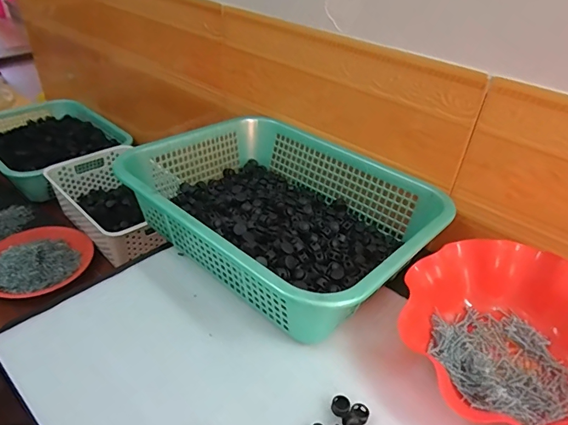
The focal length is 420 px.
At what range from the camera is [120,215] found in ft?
2.824

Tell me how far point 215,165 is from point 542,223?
1.558 feet

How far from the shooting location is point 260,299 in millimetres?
459

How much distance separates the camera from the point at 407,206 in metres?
0.594

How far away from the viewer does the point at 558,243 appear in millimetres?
515

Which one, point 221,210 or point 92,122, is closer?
point 221,210

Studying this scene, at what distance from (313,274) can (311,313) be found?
0.087 meters

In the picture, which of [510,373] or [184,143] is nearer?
[510,373]

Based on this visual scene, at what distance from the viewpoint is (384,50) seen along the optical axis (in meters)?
0.550

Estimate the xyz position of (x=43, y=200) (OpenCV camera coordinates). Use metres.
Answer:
(-0.569, -0.028, 0.999)

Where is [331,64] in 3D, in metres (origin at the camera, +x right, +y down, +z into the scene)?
(0.070, -0.216, 0.614)

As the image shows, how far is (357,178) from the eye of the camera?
649 mm

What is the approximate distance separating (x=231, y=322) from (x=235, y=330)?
1.1 centimetres

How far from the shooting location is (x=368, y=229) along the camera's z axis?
24.28 inches

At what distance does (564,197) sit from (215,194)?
0.466 m

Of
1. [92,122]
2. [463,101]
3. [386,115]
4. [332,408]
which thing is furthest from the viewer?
[92,122]

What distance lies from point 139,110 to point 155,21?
410 mm

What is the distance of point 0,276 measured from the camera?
748mm

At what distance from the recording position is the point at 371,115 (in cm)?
61.4

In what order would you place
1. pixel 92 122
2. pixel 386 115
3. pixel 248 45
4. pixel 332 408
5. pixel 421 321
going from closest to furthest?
1. pixel 332 408
2. pixel 421 321
3. pixel 386 115
4. pixel 248 45
5. pixel 92 122

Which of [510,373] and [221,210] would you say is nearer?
[510,373]

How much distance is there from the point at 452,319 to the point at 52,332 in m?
0.444

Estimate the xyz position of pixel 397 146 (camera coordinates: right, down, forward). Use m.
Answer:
(0.162, -0.094, 0.601)
